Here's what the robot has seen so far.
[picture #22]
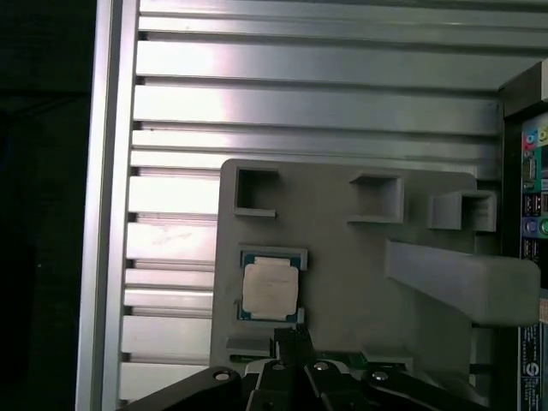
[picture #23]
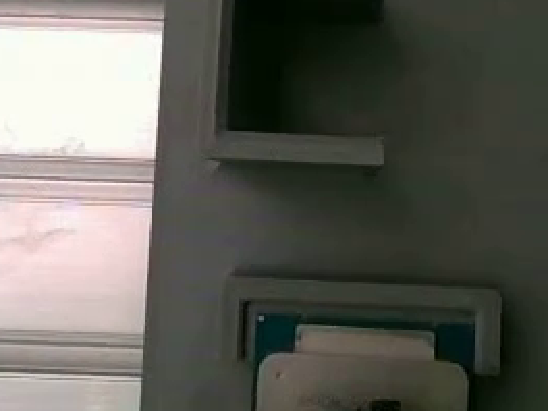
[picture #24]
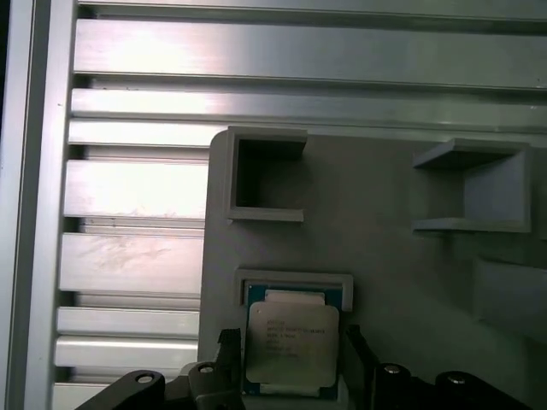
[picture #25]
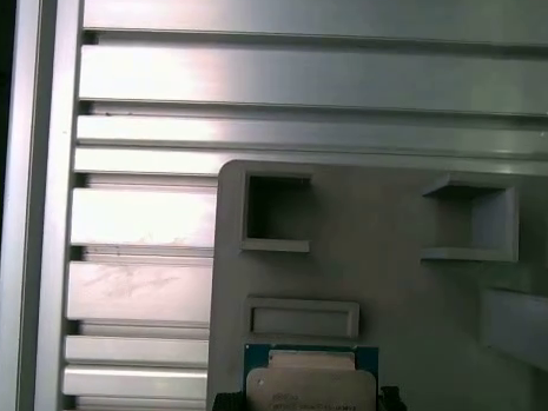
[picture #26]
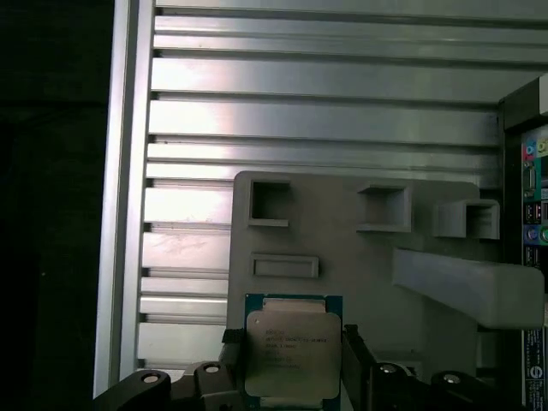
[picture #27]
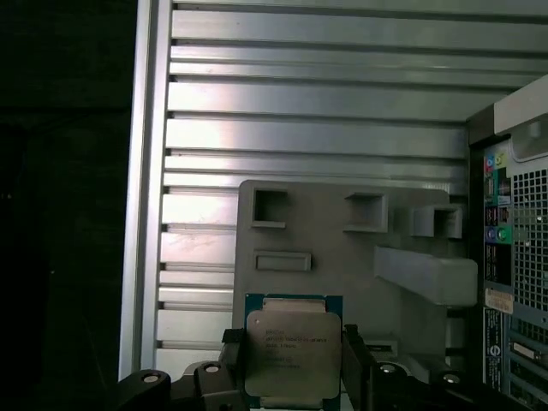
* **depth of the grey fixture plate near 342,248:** 34.7 cm
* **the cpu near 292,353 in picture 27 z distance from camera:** 15.0 cm
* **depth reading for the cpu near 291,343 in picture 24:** 15.9 cm
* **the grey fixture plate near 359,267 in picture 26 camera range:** 29.5 cm
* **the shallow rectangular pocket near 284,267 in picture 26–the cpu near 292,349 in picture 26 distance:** 13.5 cm
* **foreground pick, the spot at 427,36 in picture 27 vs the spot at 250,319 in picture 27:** the spot at 250,319 in picture 27
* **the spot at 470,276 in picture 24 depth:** 17.6 cm
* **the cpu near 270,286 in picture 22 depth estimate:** 26.9 cm
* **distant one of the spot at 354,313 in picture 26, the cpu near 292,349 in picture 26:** the spot at 354,313 in picture 26
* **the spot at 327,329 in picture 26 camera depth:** 15.1 cm
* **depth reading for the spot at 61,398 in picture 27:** 116.7 cm
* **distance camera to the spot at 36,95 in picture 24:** 18.6 cm
